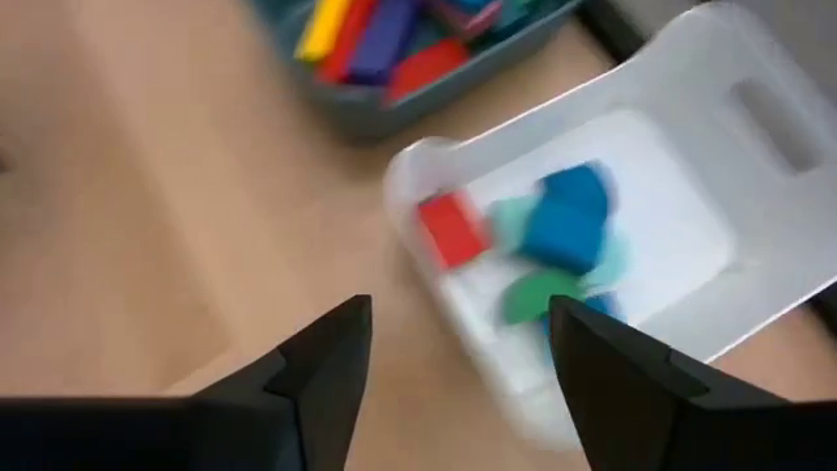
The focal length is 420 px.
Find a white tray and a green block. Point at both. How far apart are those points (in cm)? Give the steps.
White tray: at (725, 170), depth ≈ 24.5 cm
Green block: at (527, 295), depth ≈ 22.4 cm
Offset in the image plane ≈ 14.0 cm
Depth offset = 24.5 - 22.4 = 2.1 cm
Distance = sqrt(offset in the image plane^2 + depth offset^2) = sqrt(14.0^2 + 2.1^2) = 14.2 cm
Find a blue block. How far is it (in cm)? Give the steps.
Pixel: (565, 233)
Edges: (528, 223), (599, 249)
Size in pixels = sqrt((599 - 528)^2 + (249 - 223)^2) = 76 px
True size ≈ 3.9 cm
Depth = focal length * true size / size in pixels = 420 * 3.9 / 76 = 21.6 cm
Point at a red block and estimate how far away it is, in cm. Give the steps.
Pixel: (437, 59)
Edges: (388, 86), (463, 47)
Size in pixels = sqrt((463 - 388)^2 + (86 - 47)^2) = 85 px
True size ≈ 5.5 cm
Depth = focal length * true size / size in pixels = 420 * 5.5 / 85 = 27.2 cm
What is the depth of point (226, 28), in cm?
28.3
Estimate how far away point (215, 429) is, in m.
0.04
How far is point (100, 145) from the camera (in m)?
0.26
